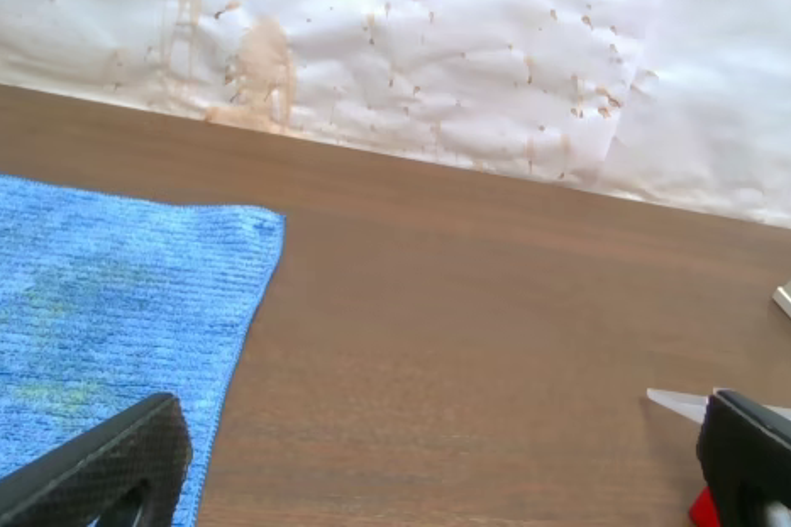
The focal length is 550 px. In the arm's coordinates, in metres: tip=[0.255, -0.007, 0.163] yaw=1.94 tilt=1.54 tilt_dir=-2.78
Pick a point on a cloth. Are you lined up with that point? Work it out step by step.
Cloth: at (82, 292)
Going straight down, the gripper lands: below the image
Gap right in the image ≈ -0.192 m
Gap up in the image ≈ 0.189 m
Image right, in the arm's axes = (cos(yaw), sin(yaw)) = (cos(1.94), sin(1.94)) = (-0.361, 0.933)
Image up, in the arm's axes = (-sin(yaw), cos(yaw)) = (-0.933, -0.361)
Move = gap right × image right + gap up × image up = -0.192 × (-0.361, 0.933) + 0.189 × (-0.933, -0.361) = (-0.107, -0.247) m
Goal = tip + move = (0.255, -0.007) + (-0.107, -0.247) = (0.148, -0.254) m
Length of the move = √((-0.107)² + (-0.247)²) = 0.269 m
Lined up (within 0.02 m)? 0.269 ≥ 0.02, so no
